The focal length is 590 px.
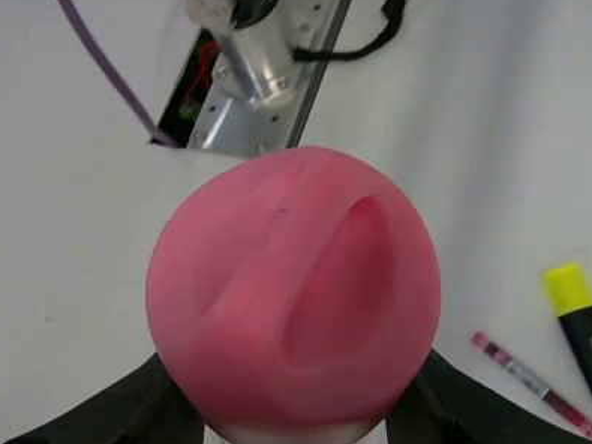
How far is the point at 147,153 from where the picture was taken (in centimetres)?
53.0

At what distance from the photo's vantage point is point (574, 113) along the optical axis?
0.454 meters

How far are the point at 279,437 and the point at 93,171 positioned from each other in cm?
49.7

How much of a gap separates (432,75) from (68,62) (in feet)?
1.175

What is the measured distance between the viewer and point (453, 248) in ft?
1.421

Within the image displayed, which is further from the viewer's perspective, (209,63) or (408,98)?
(209,63)

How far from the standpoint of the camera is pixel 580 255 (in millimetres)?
409

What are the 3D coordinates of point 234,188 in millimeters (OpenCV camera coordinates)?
(-9, -5, 85)

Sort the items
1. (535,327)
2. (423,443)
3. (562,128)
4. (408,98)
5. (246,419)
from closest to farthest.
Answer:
(246,419), (423,443), (535,327), (562,128), (408,98)

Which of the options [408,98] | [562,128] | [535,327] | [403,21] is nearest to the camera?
[535,327]

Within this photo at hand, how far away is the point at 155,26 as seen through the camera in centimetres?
59.1

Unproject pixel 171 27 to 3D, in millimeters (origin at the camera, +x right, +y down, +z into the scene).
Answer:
(-121, -189, 586)

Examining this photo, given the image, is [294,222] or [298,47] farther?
[298,47]

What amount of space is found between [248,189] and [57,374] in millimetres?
439

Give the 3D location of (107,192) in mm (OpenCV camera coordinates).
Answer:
(-166, -25, 523)

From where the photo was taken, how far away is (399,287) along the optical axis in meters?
0.082

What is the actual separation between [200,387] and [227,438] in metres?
0.019

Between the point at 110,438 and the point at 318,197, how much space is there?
1.68 inches

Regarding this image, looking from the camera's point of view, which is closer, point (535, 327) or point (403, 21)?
point (535, 327)

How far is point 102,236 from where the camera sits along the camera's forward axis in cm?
50.6

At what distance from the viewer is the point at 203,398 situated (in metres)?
0.076

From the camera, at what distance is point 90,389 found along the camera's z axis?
452 mm
